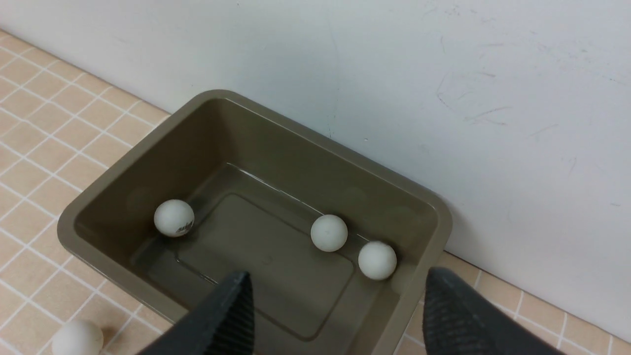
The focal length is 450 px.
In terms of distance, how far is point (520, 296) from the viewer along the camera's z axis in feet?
1.634

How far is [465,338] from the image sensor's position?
0.294 feet

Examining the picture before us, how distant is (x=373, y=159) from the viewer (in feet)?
1.561

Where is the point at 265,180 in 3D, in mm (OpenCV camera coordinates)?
(-73, -6, 551)

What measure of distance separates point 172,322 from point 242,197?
0.204 metres

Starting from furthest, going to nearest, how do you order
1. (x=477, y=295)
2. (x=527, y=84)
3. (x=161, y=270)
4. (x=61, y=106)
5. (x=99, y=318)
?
(x=61, y=106), (x=161, y=270), (x=99, y=318), (x=527, y=84), (x=477, y=295)

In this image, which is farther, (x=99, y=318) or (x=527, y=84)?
(x=99, y=318)

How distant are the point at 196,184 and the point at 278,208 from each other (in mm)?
103

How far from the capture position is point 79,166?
548 mm

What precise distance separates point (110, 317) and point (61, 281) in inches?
2.72

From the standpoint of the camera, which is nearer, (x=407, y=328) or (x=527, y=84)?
(x=527, y=84)

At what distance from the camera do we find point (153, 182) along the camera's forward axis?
475 mm

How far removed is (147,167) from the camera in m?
0.460

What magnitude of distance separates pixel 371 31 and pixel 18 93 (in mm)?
519

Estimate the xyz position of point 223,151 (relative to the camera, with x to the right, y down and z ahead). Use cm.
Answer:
(-12.5, -4.2, 55.1)

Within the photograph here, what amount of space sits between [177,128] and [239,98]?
76mm

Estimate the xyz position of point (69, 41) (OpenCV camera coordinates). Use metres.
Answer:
(-0.349, -0.197, 0.613)

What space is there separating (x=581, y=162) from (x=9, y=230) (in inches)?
22.34

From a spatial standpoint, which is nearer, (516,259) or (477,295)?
(477,295)

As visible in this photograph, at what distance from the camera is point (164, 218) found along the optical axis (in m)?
0.480

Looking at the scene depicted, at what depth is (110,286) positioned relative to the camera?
462mm

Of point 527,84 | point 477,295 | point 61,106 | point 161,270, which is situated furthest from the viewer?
point 61,106

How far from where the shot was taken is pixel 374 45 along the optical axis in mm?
373
